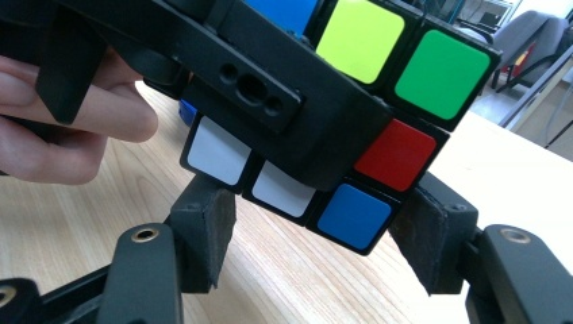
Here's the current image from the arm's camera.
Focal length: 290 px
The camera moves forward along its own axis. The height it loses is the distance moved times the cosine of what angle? 53 degrees
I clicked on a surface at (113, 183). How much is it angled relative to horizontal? 0 degrees
